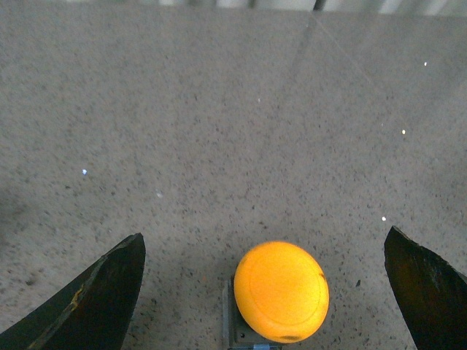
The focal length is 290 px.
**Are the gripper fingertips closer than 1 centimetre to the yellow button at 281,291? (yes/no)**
no

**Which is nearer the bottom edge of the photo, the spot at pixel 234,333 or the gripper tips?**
the spot at pixel 234,333

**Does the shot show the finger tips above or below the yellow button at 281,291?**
above

